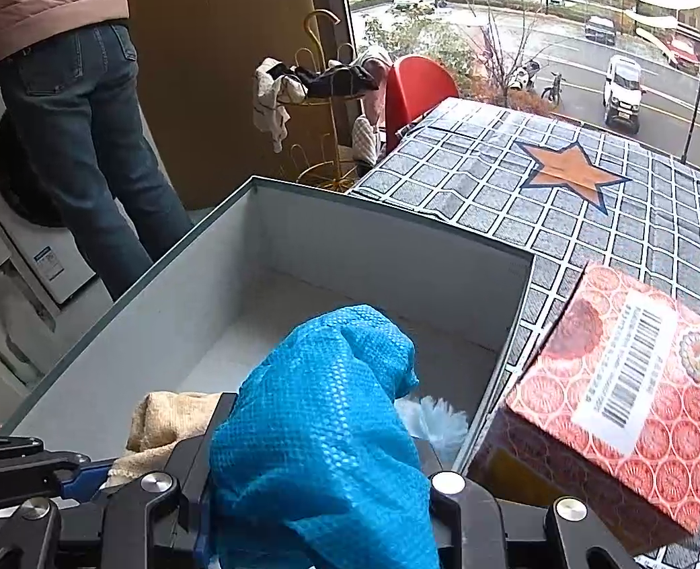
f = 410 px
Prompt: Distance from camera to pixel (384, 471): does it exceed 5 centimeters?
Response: yep

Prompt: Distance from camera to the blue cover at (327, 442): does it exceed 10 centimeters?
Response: nope

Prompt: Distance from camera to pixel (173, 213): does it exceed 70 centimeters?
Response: yep

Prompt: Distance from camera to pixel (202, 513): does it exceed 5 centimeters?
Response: yep

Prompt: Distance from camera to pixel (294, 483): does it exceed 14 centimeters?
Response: nope

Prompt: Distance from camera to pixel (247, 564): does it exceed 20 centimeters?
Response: nope

